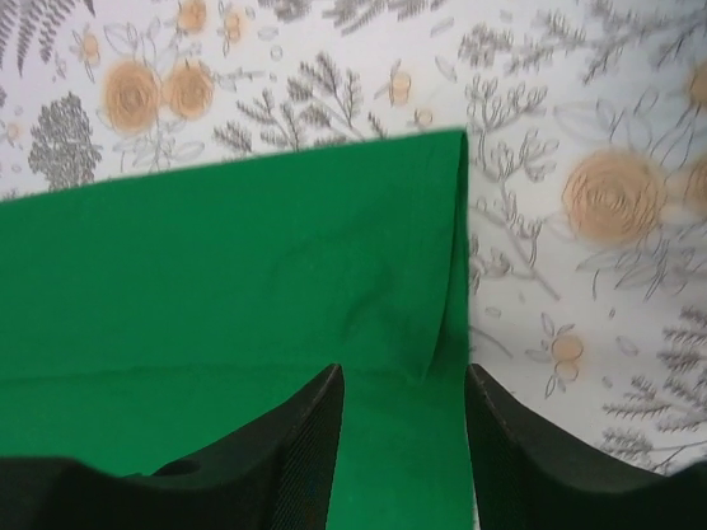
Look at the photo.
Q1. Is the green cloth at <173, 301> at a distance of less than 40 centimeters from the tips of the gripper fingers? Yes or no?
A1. yes

